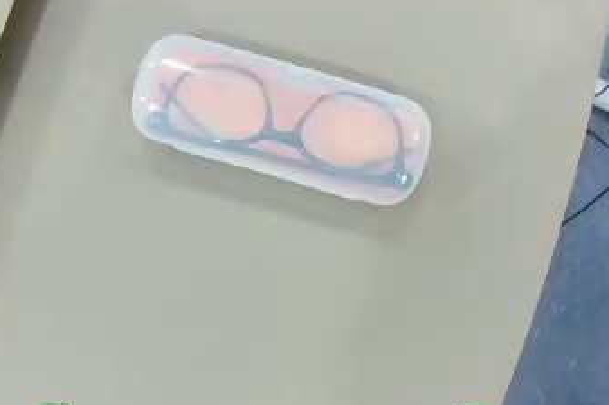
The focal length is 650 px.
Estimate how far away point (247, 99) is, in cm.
35.0
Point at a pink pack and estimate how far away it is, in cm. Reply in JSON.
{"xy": [283, 139], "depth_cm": 35.0}
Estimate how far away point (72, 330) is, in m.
0.368
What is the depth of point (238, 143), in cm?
35.0
